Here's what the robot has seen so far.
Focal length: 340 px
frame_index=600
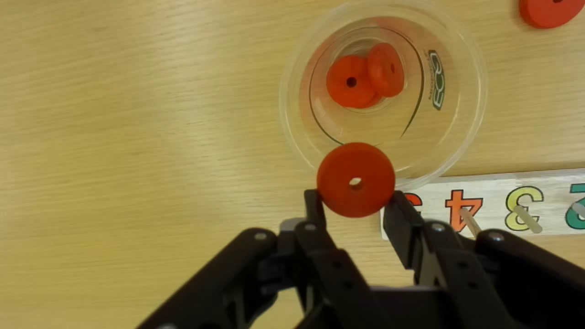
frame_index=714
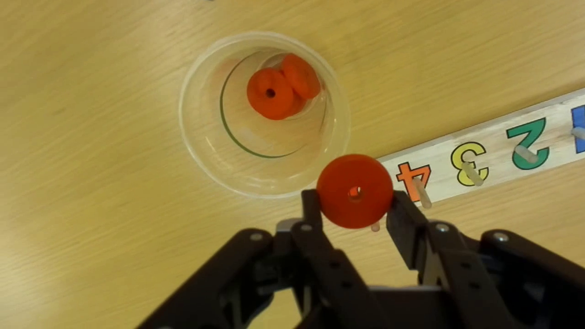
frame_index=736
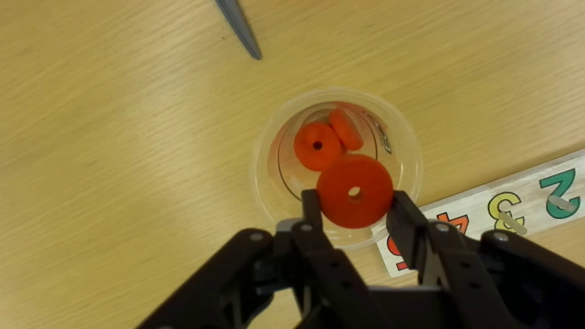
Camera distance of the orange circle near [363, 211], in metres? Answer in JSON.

{"result_m": 0.163}

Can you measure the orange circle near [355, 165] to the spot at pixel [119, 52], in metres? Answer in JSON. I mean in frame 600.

{"result_m": 0.224}

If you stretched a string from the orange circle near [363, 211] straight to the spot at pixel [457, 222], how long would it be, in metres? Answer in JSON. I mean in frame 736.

{"result_m": 0.172}

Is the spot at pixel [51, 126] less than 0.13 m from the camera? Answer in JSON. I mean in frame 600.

{"result": false}

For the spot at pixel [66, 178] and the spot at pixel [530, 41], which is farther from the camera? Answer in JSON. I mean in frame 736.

{"result": "spot at pixel [66, 178]"}

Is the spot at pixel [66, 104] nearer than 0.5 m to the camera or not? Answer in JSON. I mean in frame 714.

{"result": true}

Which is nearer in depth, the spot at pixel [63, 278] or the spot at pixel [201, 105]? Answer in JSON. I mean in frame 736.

{"result": "spot at pixel [201, 105]"}

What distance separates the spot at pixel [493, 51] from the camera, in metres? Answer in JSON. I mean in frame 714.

{"result_m": 0.251}

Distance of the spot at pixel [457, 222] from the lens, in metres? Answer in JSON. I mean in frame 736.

{"result_m": 0.293}

